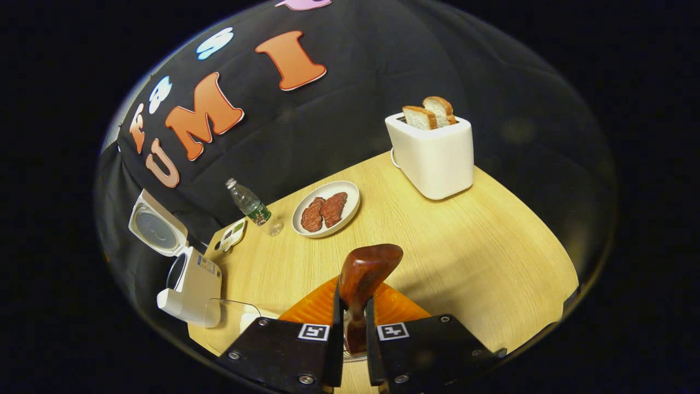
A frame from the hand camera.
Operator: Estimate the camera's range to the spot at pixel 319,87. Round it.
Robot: 44 centimetres.
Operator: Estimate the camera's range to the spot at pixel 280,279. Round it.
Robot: 33 centimetres.
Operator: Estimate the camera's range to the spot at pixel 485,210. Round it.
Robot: 26 centimetres.
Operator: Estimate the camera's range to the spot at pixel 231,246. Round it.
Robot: 54 centimetres.
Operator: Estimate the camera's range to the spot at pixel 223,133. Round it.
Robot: 47 centimetres.
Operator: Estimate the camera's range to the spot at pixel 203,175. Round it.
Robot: 54 centimetres.
